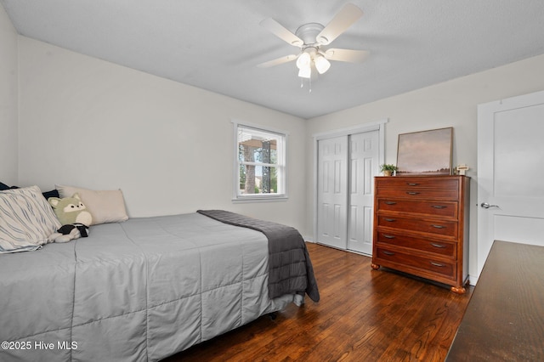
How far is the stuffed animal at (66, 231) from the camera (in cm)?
164.3
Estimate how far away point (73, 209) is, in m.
1.942
